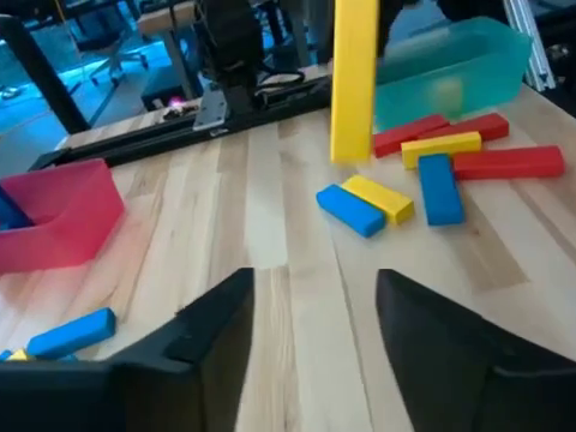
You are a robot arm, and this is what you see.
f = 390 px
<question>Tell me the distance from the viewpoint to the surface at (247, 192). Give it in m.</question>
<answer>0.463 m</answer>
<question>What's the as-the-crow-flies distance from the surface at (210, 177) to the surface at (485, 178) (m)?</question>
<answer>0.323 m</answer>
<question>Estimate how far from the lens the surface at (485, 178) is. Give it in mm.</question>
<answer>372 mm</answer>
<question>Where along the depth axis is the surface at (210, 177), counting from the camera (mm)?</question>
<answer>513 mm</answer>
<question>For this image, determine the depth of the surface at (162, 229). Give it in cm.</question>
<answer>45.0 cm</answer>
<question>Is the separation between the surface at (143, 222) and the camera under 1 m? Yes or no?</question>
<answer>yes</answer>
